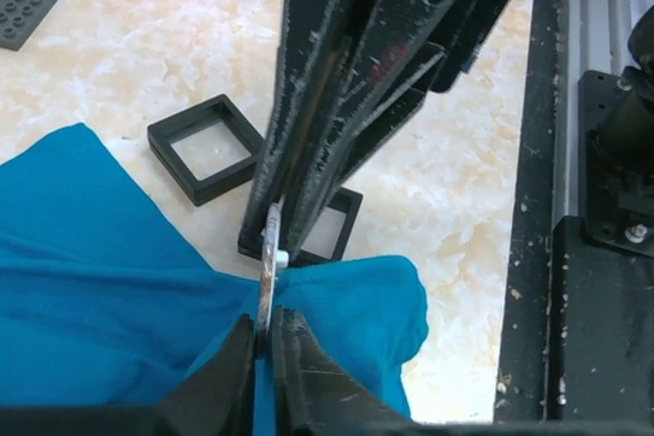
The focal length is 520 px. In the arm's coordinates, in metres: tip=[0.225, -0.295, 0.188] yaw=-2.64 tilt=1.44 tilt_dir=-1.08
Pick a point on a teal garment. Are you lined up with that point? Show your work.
Teal garment: at (51, 280)
Going straight down, the gripper lands at: (271, 322)
Offset right in the picture ≈ -0.130 m
Offset up in the picture ≈ 0.098 m
Picture right, in the arm's axes = (cos(yaw), sin(yaw)) = (cos(-2.64), sin(-2.64)) = (-0.877, -0.481)
Picture up, in the arm's axes = (-sin(yaw), cos(yaw)) = (0.481, -0.877)
Move = offset right · picture right + offset up · picture up = -0.130 · (-0.877, -0.481) + 0.098 · (0.481, -0.877) = (0.161, -0.023) m
Goal = tip + move = (0.225, -0.295) + (0.161, -0.023) = (0.386, -0.318) m
Distance to move = √(0.161² + (-0.023)²) = 0.163 m
Lined up (within 0.02 m)? 0.163 ≥ 0.02, so no
